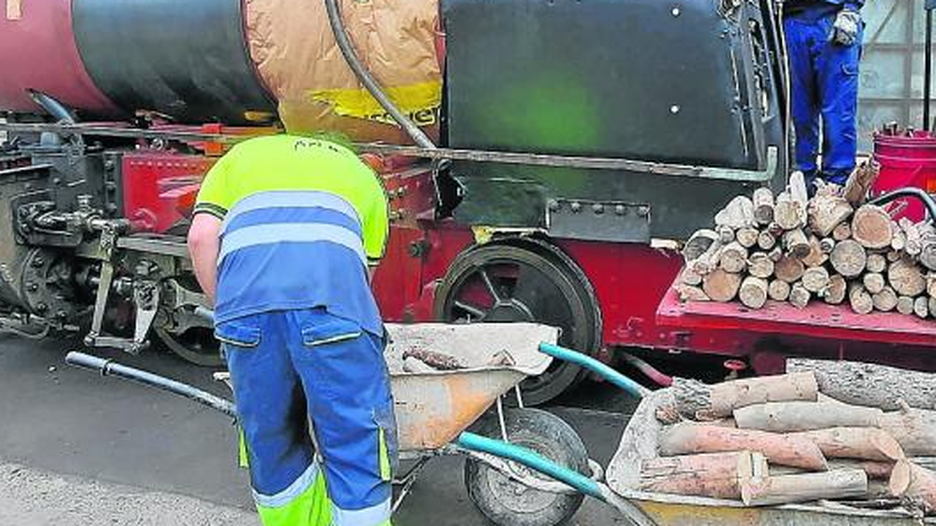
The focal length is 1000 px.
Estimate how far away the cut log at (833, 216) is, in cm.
338.9
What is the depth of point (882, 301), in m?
3.311
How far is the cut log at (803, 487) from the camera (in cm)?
253.7
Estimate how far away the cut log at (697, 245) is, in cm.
369.5
